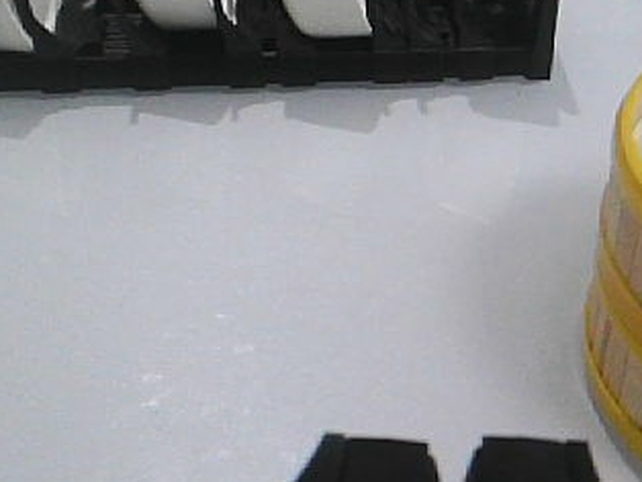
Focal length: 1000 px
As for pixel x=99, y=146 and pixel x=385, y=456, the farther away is pixel x=99, y=146.
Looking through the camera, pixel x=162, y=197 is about 60.1 cm away.
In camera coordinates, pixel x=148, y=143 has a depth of 64.2 cm.
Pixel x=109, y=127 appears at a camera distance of 65.7 cm.
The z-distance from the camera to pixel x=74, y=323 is 52.1 cm.
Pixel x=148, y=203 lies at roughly 59.6 cm from the camera.
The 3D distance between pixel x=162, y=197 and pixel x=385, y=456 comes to 50.5 cm.
